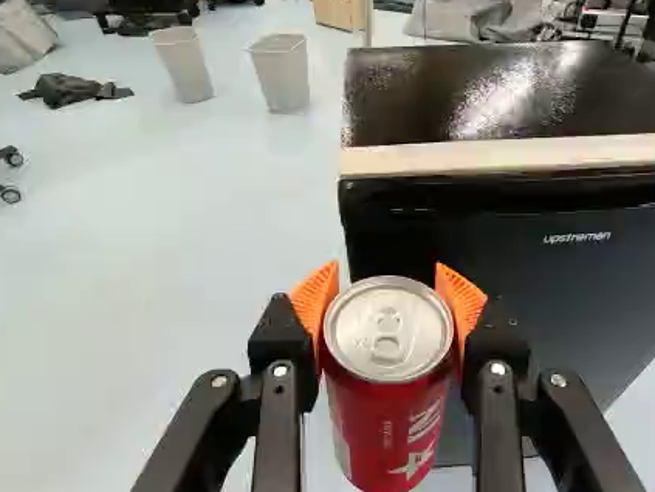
Depth reading at pixel column 274, row 25?
a. 1926 mm
b. 13903 mm
c. 3722 mm
d. 7194 mm
Answer: c. 3722 mm
Depth reading at the floor at column 54, row 342?
a. 799 mm
b. 505 mm
c. 319 mm
d. 1263 mm
Answer: d. 1263 mm
Depth reading at pixel column 579, row 109?
a. 403 mm
b. 1302 mm
c. 2341 mm
d. 725 mm
Answer: a. 403 mm
Depth reading at the pale strip at column 548, row 153?
a. 517 mm
b. 1183 mm
c. 342 mm
d. 782 mm
Answer: c. 342 mm
Depth reading at pixel column 477, row 105?
a. 104 mm
b. 439 mm
c. 213 mm
Answer: b. 439 mm
Depth reading at pixel column 555, row 302?
a. 412 mm
b. 227 mm
Answer: a. 412 mm
